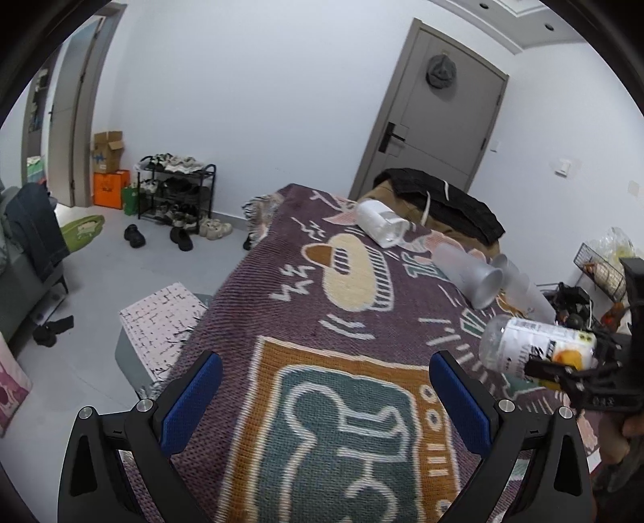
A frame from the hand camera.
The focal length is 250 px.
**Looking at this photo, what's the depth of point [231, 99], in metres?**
1.30 metres

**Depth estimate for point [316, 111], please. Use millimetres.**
1383 millimetres

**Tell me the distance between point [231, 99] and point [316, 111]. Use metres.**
0.61 metres

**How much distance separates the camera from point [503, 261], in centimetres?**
49 centimetres

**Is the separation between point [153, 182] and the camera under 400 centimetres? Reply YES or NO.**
YES

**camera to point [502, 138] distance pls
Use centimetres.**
123 centimetres

